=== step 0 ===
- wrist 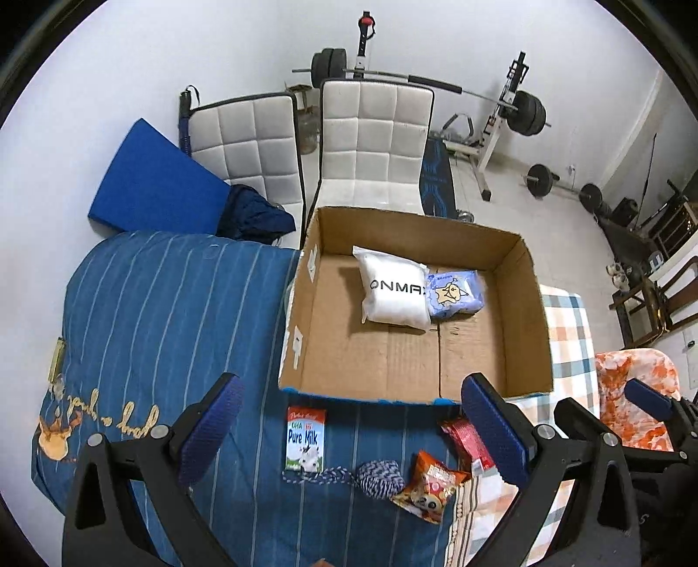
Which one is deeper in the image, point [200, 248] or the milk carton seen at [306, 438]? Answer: point [200, 248]
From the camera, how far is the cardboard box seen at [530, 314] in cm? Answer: 32.3 centimetres
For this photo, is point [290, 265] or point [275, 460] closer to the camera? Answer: point [275, 460]
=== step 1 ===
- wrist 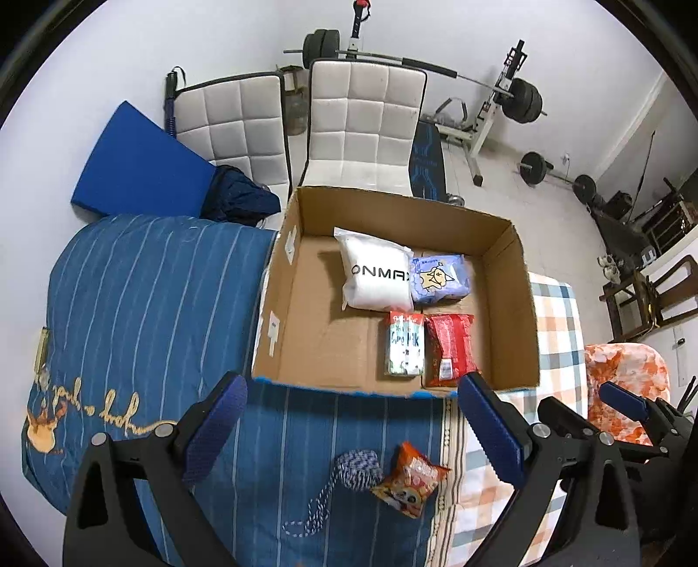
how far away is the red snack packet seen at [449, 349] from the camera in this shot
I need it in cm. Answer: 33.3 centimetres
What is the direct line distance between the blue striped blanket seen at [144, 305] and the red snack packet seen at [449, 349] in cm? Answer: 46.7 centimetres
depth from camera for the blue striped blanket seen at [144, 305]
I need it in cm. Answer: 33.2 centimetres
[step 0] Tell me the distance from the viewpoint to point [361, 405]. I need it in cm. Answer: 34.0 centimetres
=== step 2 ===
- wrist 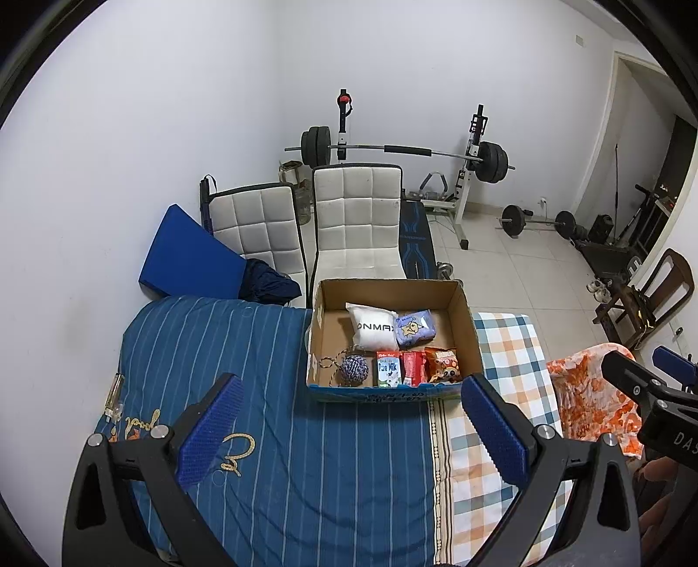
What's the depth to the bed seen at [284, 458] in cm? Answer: 43.5 centimetres
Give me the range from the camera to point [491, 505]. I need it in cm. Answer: 35.5 centimetres
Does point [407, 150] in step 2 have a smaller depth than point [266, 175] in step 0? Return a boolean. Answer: false
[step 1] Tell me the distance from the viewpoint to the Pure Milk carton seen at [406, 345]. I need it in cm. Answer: 33.6 centimetres
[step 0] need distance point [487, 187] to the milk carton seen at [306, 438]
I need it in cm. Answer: 192.0 centimetres
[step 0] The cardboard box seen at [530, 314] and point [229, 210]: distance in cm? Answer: 84.3 centimetres
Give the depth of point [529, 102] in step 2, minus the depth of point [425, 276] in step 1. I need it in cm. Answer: 98.8 centimetres
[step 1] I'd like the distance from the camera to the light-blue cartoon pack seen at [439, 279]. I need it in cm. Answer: 36.2 centimetres
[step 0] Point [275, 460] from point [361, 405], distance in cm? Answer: 14.2 centimetres
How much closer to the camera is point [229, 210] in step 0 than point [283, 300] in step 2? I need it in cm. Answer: 27.7 centimetres
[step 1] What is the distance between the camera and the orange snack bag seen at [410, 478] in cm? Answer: 26.5 centimetres
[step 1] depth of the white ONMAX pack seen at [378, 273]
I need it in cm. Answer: 34.2 centimetres
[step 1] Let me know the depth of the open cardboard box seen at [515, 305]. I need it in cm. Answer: 32.8 centimetres
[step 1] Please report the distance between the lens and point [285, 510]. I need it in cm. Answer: 25.9 centimetres
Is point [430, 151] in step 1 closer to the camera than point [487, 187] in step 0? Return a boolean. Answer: true
